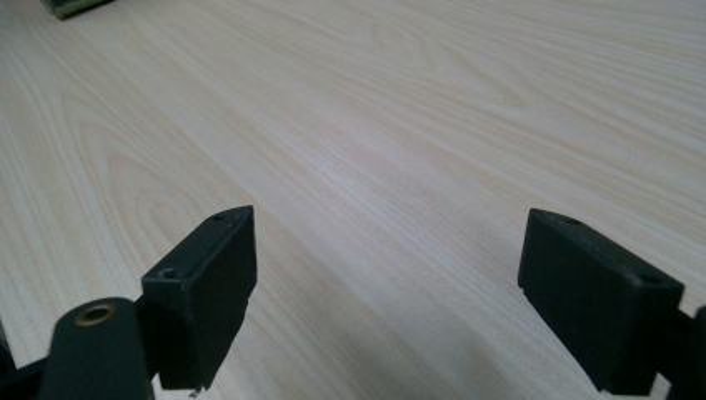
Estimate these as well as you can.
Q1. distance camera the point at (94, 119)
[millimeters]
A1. Somewhere near 218 mm.

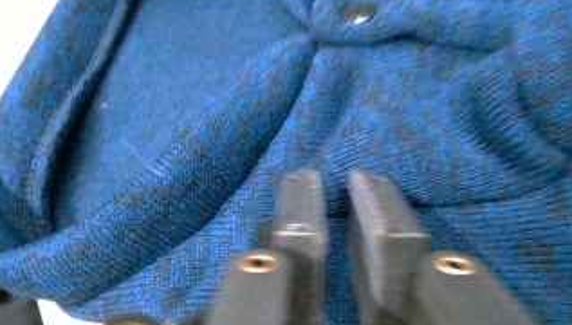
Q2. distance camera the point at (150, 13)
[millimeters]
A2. Somewhere near 194 mm.

